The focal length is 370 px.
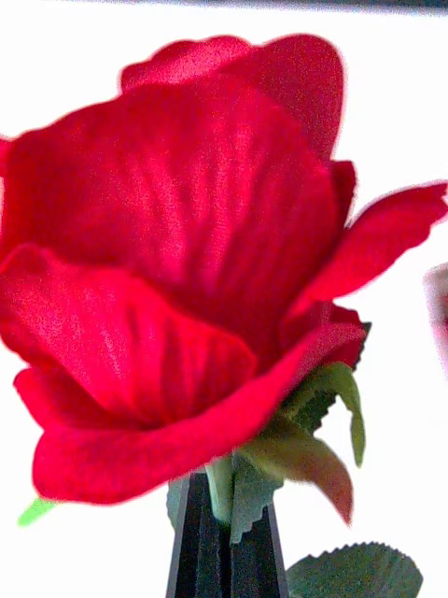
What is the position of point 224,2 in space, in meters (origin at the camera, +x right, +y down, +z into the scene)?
(0.004, -0.214, 0.260)

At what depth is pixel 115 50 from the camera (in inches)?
9.31

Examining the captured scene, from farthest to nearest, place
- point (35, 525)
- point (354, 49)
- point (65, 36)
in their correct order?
point (354, 49), point (65, 36), point (35, 525)

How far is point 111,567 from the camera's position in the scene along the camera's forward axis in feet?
0.656

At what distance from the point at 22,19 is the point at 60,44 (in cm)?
2.6

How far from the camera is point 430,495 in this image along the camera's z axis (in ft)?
0.784

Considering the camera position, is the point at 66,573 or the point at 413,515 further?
the point at 413,515

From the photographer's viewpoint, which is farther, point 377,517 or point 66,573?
point 377,517

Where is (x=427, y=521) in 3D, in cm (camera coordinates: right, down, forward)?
(13.5, 14.5, 23.7)

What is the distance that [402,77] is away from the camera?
0.919 feet

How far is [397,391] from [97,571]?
0.211 metres

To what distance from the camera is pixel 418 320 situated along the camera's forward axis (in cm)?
25.0

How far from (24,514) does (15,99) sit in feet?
0.783

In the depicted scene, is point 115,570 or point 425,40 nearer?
point 115,570

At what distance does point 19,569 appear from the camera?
0.627 ft

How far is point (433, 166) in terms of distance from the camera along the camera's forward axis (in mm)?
275

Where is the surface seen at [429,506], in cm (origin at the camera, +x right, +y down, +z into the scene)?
(13.8, 13.6, 23.8)

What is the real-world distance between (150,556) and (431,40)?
418mm

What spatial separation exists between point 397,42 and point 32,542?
0.418 meters

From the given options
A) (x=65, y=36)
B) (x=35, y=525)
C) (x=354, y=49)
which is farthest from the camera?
(x=354, y=49)

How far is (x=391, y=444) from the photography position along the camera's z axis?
24.1 cm

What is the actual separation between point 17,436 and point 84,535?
66mm

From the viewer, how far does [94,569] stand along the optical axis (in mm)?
198
